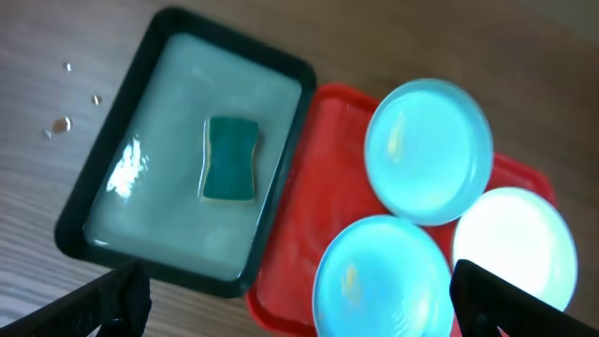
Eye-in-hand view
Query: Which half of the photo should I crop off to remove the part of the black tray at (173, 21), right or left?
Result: Left.
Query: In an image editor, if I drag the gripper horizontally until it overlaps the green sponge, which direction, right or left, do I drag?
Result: Left.
